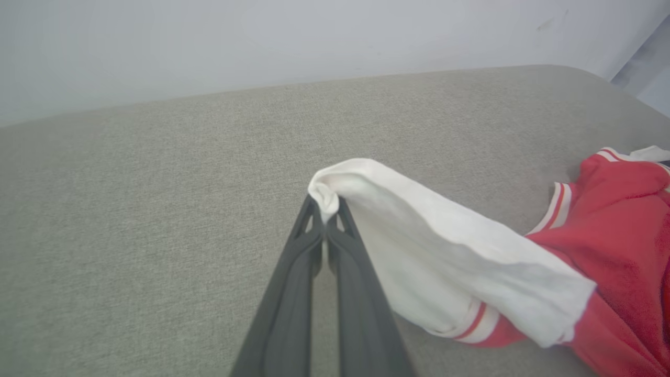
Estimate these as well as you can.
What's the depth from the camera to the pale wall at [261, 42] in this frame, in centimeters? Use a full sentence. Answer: Along the camera's viewing axis, the pale wall at [261, 42] is 44.8 cm out.
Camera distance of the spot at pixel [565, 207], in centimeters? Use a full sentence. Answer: Seen from the camera, the spot at pixel [565, 207] lies at a depth of 22.2 cm.
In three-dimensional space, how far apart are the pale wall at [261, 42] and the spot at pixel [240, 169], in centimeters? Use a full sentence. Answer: The straight-line distance between the pale wall at [261, 42] and the spot at pixel [240, 169] is 31.6 cm.
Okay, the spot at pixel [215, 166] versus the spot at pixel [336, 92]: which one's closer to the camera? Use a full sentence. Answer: Out of the spot at pixel [215, 166] and the spot at pixel [336, 92], closest to the camera is the spot at pixel [215, 166].
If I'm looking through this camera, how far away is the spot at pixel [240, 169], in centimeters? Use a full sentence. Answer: From where the picture was taken, the spot at pixel [240, 169] is about 23.8 cm away.
